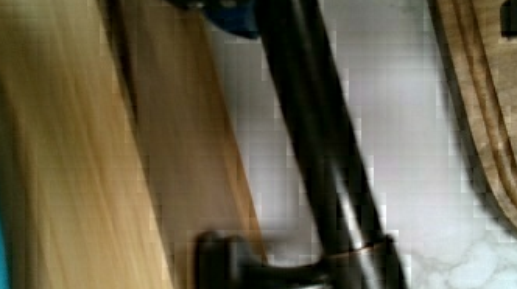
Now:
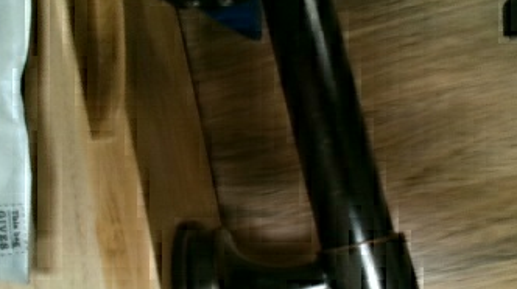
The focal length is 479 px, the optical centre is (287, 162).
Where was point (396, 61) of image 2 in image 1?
out of view
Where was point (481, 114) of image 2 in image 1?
out of view
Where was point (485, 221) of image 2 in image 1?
out of view
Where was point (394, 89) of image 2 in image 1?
out of view
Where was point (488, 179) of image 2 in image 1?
out of view
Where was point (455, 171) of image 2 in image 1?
out of view
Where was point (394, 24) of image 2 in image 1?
out of view
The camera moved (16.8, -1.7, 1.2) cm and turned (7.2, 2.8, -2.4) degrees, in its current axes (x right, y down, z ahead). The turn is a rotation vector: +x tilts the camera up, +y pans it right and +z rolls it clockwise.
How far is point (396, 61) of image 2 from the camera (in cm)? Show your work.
Same point in image 1: out of view, so can't triangulate
Depth ≈ 20.7 cm
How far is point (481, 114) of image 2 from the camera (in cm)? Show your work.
Same point in image 1: out of view, so can't triangulate
Depth ≈ 20.2 cm
